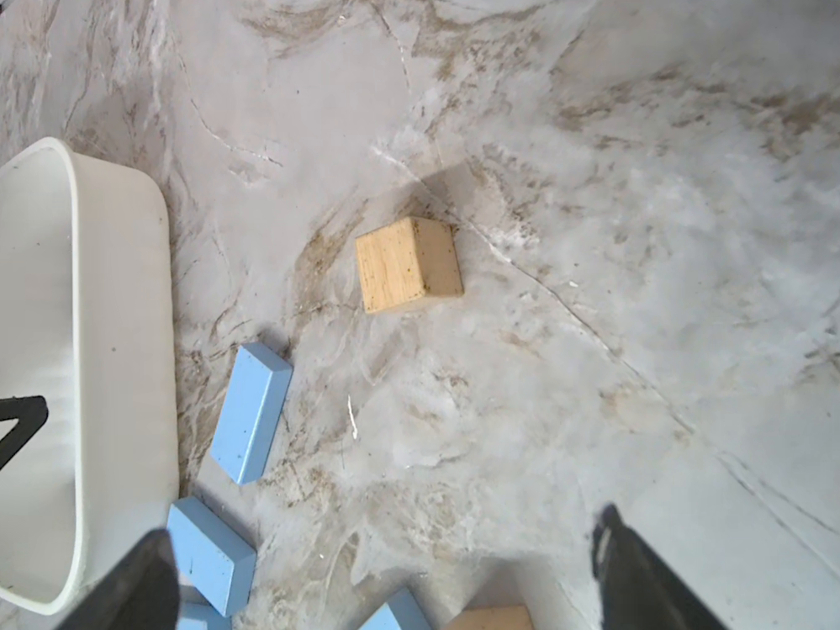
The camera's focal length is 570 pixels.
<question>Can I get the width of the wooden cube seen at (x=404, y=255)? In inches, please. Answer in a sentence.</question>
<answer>The wooden cube seen at (x=404, y=255) has a width of 1.5 inches.</answer>
